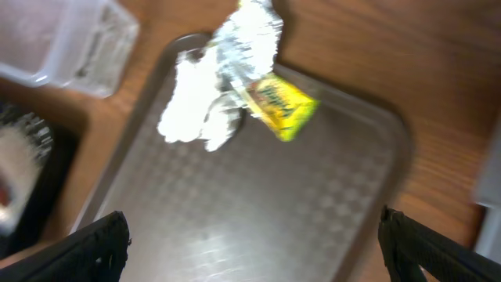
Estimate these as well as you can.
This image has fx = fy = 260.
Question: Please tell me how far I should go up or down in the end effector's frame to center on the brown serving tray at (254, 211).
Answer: Down: 11 centimeters.

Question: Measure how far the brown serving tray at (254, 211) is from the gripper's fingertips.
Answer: Approximately 19 centimeters.

